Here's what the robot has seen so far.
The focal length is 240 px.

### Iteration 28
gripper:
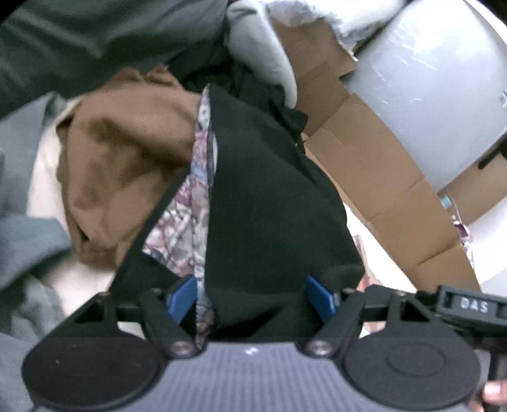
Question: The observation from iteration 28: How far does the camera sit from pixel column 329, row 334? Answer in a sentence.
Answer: The estimated depth of pixel column 329, row 334 from the camera is 6.5 centimetres.

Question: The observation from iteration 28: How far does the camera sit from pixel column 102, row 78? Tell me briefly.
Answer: Pixel column 102, row 78 sits 26.3 centimetres from the camera.


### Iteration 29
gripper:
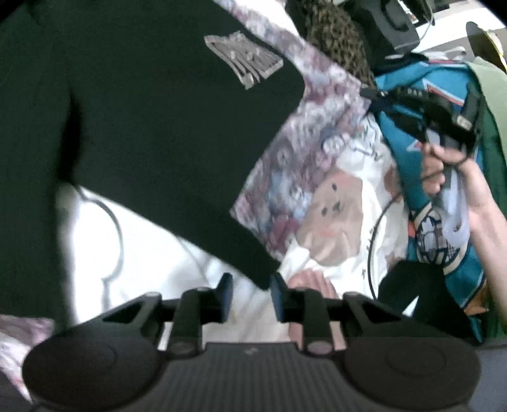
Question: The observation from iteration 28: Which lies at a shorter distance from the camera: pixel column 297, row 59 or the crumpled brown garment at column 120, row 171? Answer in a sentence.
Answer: For pixel column 297, row 59 versus the crumpled brown garment at column 120, row 171, closer to the camera is the crumpled brown garment at column 120, row 171.

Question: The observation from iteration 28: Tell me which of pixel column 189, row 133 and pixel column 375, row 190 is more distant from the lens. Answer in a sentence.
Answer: Between pixel column 375, row 190 and pixel column 189, row 133, the one that lies farther from the camera is pixel column 375, row 190.


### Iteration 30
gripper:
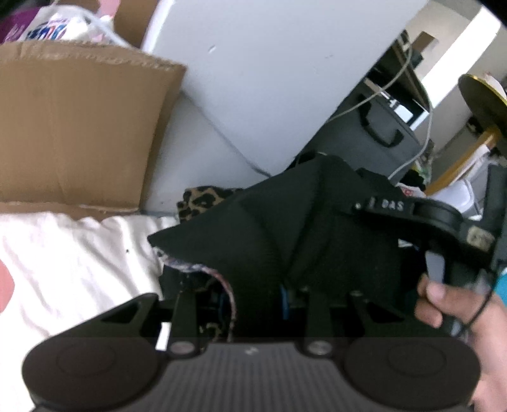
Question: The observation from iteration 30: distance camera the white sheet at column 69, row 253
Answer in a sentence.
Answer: The distance from the camera to the white sheet at column 69, row 253 is 19.8 centimetres.

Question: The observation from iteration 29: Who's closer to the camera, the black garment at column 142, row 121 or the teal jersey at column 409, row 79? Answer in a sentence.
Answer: Measured from the camera, the closer of the black garment at column 142, row 121 and the teal jersey at column 409, row 79 is the black garment.

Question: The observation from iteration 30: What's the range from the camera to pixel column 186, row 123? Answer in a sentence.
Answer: The camera sees pixel column 186, row 123 at a depth of 24.9 centimetres.

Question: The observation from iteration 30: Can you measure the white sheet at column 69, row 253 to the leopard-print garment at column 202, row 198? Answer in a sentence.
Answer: distance from the white sheet at column 69, row 253 to the leopard-print garment at column 202, row 198 is roughly 17.0 centimetres

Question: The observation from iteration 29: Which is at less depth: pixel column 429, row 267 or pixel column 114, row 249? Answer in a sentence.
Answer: Of pixel column 114, row 249 and pixel column 429, row 267, the one nearer the lens is pixel column 114, row 249.

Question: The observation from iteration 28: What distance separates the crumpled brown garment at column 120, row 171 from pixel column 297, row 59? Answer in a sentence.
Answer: The real-world distance between the crumpled brown garment at column 120, row 171 and pixel column 297, row 59 is approximately 57.5 centimetres.

